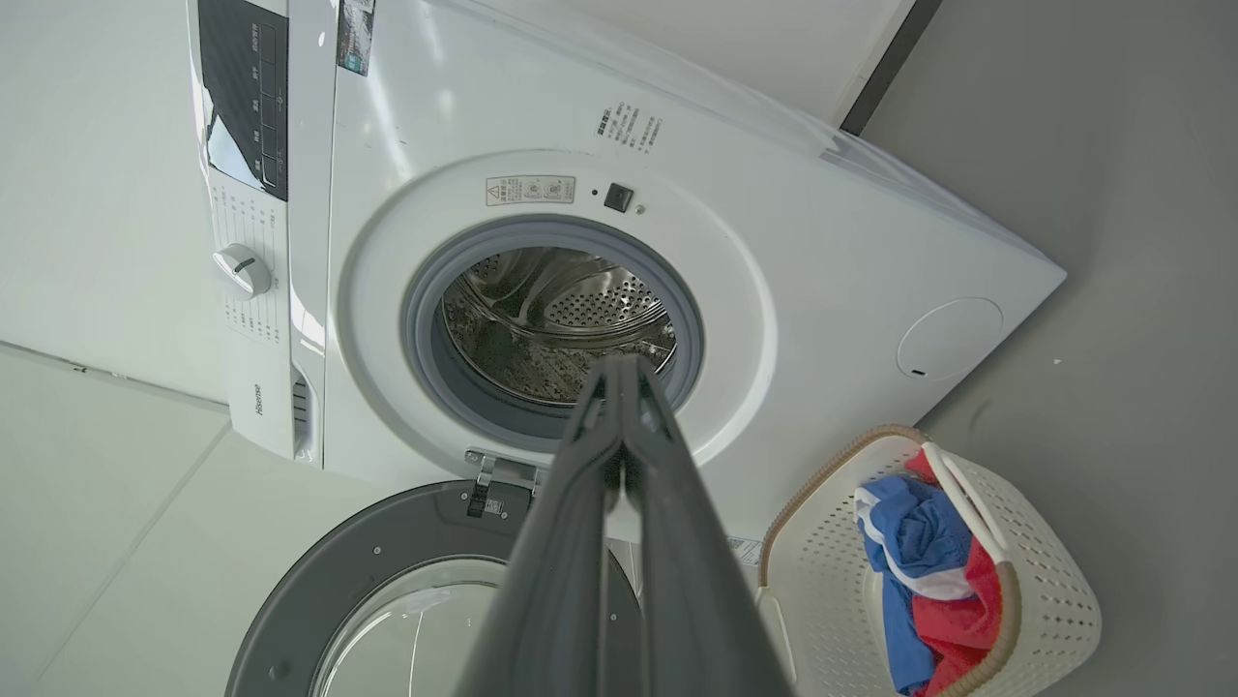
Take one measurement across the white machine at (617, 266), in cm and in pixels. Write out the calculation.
True size ≈ 83.6 cm
Edge pixels: (210, 210), (1019, 323)
Apparent size = √((1019 - 210)² + (323 - 210)²) = 817 px
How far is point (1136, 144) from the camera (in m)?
0.46
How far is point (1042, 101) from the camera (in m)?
0.58
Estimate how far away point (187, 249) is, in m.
1.14
